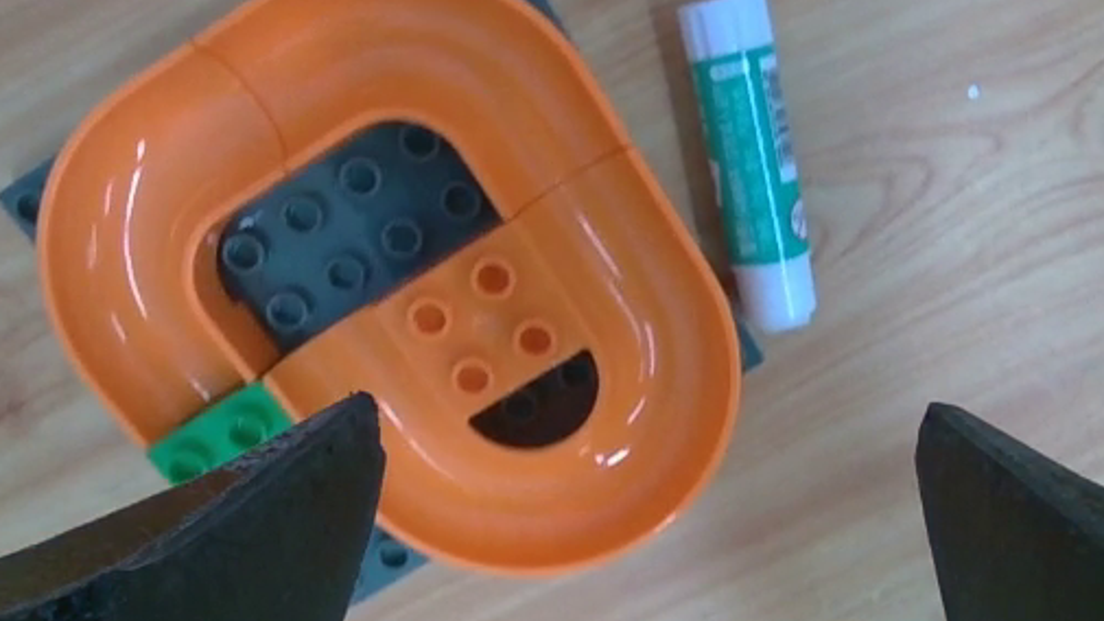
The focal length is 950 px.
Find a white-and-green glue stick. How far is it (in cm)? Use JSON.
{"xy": [753, 162], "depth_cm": 20.9}
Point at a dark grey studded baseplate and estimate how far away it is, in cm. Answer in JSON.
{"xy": [348, 228], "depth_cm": 21.1}
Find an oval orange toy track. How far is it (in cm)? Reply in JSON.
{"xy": [149, 197], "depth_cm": 19.2}
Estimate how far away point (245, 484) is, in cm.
10.3
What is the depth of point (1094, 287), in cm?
24.3
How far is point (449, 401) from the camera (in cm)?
20.8
